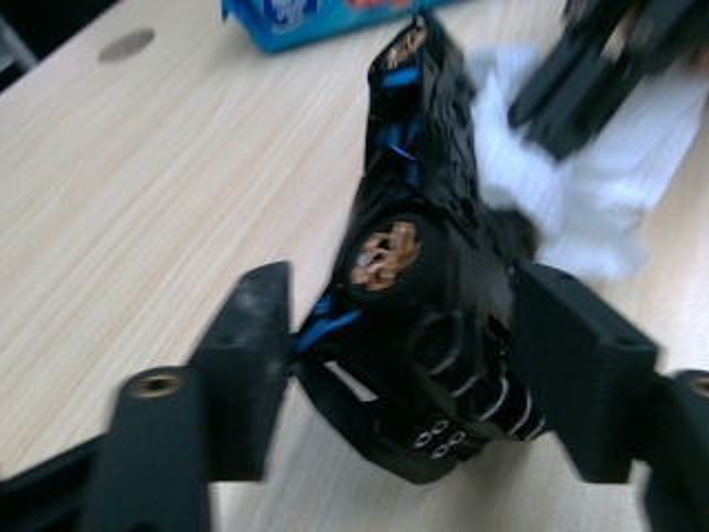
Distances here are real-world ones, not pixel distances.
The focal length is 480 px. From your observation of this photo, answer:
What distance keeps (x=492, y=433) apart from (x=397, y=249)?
0.042 meters

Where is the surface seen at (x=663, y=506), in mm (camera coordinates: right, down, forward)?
(41, 32, 63)

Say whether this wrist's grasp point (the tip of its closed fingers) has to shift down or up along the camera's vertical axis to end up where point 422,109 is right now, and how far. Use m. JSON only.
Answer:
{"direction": "up", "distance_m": 0.042}

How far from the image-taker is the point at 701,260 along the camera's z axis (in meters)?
0.154

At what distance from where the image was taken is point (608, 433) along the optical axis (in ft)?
0.228

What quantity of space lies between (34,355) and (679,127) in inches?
10.15

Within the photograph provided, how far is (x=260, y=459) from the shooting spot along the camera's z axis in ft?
0.240

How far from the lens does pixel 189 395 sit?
0.204 ft

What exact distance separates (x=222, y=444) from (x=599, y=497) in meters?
0.102

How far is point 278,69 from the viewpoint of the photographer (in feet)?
0.988

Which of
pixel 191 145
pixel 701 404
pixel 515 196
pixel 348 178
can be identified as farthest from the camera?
pixel 191 145

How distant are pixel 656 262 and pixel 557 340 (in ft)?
0.342

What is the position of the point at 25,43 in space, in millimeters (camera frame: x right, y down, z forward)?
(-1220, -827, 1772)

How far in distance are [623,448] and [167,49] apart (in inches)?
15.55

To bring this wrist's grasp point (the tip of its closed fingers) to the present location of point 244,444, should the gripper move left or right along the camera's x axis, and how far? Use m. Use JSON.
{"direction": "left", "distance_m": 0.028}

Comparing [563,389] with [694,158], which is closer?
[563,389]

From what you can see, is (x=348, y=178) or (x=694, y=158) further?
(x=348, y=178)

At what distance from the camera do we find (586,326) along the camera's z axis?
0.071 metres

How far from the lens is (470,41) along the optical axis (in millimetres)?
266

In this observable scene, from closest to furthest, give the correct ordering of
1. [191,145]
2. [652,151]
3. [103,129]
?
[652,151], [191,145], [103,129]

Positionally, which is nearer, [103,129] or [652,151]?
[652,151]

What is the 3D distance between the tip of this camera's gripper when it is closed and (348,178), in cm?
12.0

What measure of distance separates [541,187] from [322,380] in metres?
0.090

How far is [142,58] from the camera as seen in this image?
0.366 metres

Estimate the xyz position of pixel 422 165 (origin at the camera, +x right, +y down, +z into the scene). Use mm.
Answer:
(14, -20, 97)

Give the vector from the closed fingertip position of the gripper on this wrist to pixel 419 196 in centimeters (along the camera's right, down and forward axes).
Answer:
(0.1, -2.0, -2.0)

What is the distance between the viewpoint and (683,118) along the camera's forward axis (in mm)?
152
